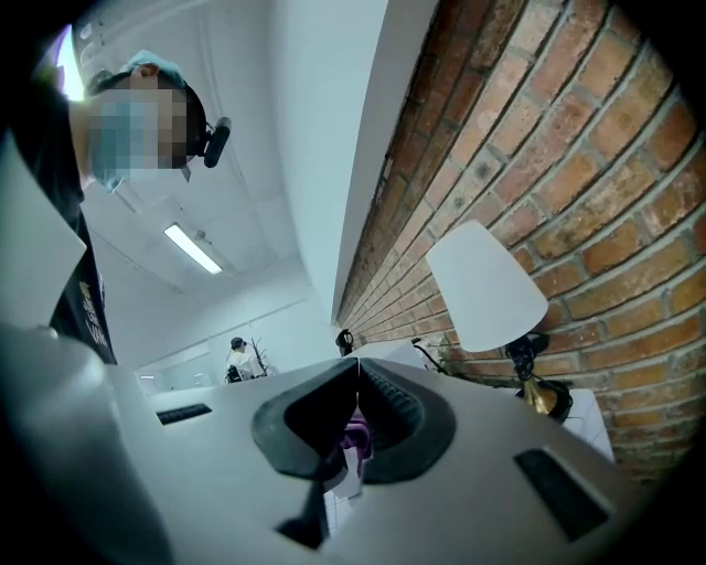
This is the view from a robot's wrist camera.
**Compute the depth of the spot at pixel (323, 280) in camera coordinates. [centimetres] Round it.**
158 centimetres

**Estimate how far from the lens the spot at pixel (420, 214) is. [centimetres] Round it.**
43 centimetres

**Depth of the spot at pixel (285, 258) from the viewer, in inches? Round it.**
135 inches

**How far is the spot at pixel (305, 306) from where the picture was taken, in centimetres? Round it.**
316 centimetres

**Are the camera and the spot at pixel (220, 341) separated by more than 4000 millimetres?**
No

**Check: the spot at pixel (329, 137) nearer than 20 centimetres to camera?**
No

